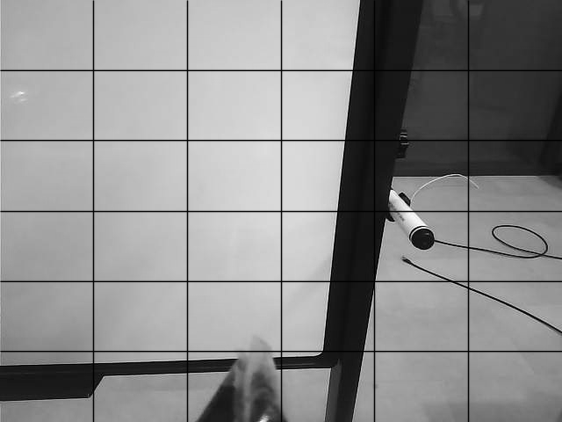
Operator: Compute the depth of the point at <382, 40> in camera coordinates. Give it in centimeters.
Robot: 25.6 cm
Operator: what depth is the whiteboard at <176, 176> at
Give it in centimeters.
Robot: 30.1 cm
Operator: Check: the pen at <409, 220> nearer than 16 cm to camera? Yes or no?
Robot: no
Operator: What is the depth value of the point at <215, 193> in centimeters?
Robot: 31.0 cm
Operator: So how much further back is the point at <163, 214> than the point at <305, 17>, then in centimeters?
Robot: 5.7 cm
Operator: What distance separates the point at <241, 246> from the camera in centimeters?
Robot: 33.2 cm
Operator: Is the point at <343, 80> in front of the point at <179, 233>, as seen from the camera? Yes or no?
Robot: yes
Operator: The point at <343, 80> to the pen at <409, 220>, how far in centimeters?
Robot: 10.7 cm
